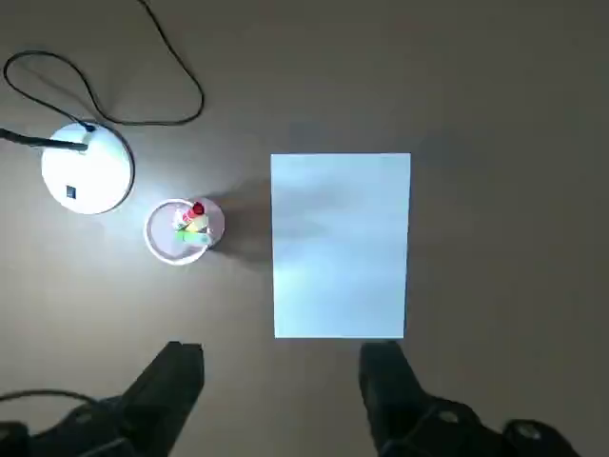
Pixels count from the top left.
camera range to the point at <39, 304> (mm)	608
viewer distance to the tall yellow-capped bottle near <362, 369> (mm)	Tall yellow-capped bottle not found
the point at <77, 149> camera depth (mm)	519
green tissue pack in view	No
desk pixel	<495, 133>
